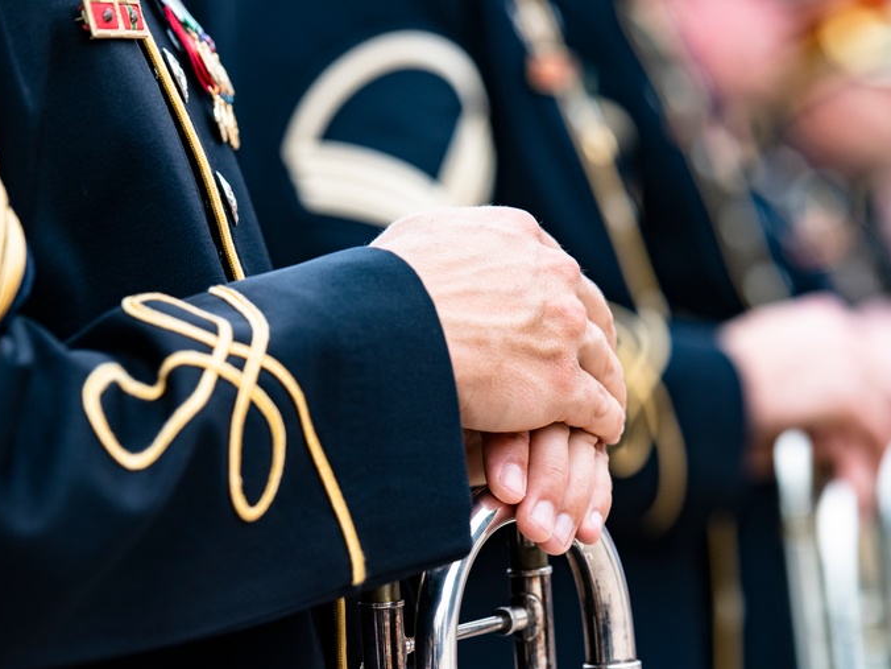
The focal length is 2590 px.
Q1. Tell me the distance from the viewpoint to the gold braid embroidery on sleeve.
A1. 1.24 m.

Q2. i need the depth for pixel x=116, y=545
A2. 1.20 m.

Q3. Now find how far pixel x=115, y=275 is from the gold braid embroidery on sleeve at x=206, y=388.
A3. 0.13 m.

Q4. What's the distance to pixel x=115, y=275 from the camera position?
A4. 1.33 m.

